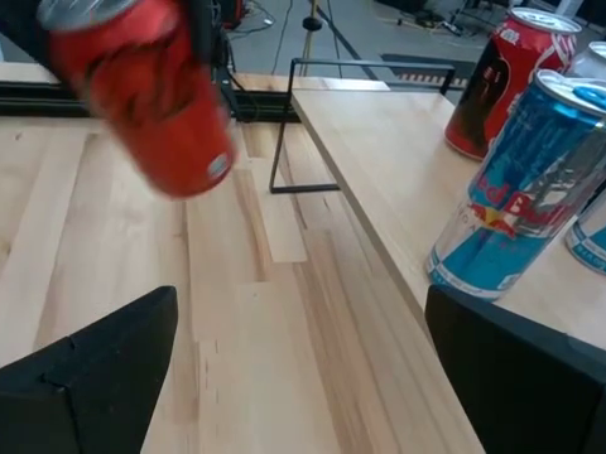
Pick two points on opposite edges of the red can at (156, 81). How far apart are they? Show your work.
True size ≈ 5.7 cm
Endpoints: (92, 109), (200, 63)
Apparent size = √((200 - 92)² + (109 - 63)²) = 117 px
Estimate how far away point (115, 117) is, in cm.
19.9
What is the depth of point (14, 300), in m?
0.384
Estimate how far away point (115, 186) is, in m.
0.521
